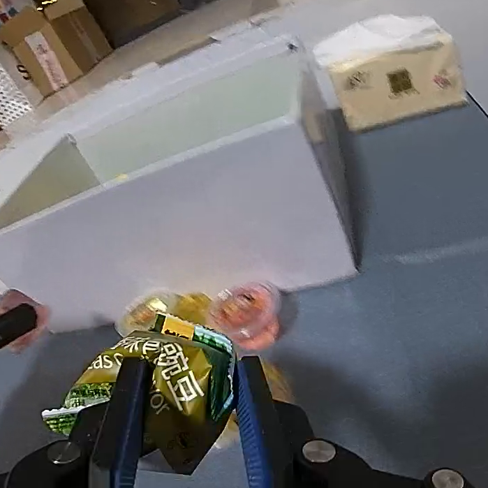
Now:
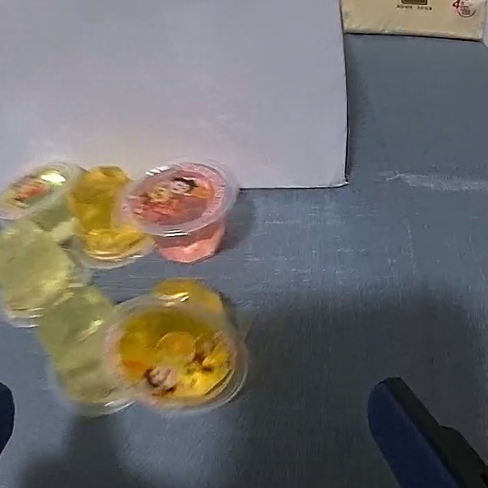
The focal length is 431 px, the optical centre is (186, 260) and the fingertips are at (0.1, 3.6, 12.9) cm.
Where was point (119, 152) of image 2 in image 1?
[198, 278]
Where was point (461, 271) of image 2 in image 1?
[438, 324]
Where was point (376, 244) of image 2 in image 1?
[378, 315]
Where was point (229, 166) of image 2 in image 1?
[271, 280]
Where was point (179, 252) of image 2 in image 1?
[250, 344]
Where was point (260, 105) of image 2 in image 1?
[283, 235]
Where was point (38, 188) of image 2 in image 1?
[149, 313]
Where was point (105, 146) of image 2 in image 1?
[189, 274]
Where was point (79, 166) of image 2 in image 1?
[175, 294]
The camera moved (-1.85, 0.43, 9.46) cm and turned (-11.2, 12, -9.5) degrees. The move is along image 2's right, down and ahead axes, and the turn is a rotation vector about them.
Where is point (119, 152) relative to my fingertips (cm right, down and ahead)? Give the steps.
In image 1: (198, 278)
Lens distortion: too large to triangulate
Estimated depth ≈ 20.5 cm
Right of the camera ≈ -3.3 cm
Down from the camera ≈ -5.3 cm
Offset = (right, down, depth) - fingertips = (-3.3, -5.3, 20.5) - (0.1, 3.6, 12.9) = (-3.4, -8.9, 7.6) cm
Between the fingers? no
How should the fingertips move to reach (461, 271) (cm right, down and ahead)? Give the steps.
In image 1: (438, 324)
Lens distortion: large, but it mostly cancels out here
Corrected for the turn = (438, 324) rotated by (11.2, -12, 9.5) degrees = (320, 267)
Parallax in x = 320 - 461 = -141 px
Pixels from centre = 320 - 186 = 134 px
Depth = (focal length × move right - pixels from centre × move ahead) / parallax = (431 × (-1.85) - 134 × 9.46) / (-141) = (-797.35 - 1267.64) / (-141) = -2064.99 / (-141) = 14.6 cm
Right of the camera ≈ 10.9 cm
Down from the camera ≈ 0.4 cm
Offset = (right, down, depth) - fingertips = (10.9, 0.4, 14.6) - (0.1, 3.6, 12.9) = (10.8, -3.2, 1.7) cm
Between the fingers? no
